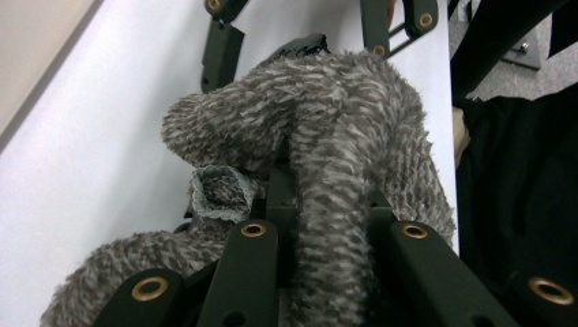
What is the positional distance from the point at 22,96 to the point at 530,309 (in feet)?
0.791

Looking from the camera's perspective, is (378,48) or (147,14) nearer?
(378,48)

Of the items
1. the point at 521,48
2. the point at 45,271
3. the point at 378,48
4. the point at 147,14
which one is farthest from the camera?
the point at 521,48

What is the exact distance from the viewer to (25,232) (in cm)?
15.9

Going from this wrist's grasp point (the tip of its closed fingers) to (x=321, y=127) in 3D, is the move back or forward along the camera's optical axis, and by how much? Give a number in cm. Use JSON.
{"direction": "back", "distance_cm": 3.1}

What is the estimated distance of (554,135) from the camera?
29.2 centimetres

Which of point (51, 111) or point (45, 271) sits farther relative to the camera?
point (51, 111)

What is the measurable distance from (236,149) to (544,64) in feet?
5.030

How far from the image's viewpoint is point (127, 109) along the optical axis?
0.191m

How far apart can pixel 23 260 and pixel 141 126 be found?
94 millimetres

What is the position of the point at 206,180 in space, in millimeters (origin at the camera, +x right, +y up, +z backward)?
(-29, -6, -105)

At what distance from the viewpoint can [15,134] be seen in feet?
0.577

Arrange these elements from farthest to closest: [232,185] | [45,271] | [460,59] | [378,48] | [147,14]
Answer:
[460,59]
[147,14]
[45,271]
[378,48]
[232,185]

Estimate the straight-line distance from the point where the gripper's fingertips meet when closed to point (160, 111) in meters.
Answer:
0.130

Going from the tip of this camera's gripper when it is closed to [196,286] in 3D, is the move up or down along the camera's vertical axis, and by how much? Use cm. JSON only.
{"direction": "down", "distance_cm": 2.0}

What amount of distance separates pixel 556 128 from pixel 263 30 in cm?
30.5

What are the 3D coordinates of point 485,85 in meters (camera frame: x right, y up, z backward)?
(0.732, 0.293, -1.093)

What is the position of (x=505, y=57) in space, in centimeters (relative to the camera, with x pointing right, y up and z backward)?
(83.1, 40.8, -112.8)

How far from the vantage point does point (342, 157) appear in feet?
0.249

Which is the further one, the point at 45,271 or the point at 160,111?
the point at 160,111

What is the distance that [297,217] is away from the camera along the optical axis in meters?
0.078

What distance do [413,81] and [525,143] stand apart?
0.161 m

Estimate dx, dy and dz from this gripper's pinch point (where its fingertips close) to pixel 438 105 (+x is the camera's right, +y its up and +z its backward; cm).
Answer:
(10.4, 5.2, -11.1)

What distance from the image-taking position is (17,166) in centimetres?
17.0

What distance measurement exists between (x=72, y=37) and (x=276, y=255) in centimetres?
22.3

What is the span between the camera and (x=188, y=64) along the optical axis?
0.681 ft

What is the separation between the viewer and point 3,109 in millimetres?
163
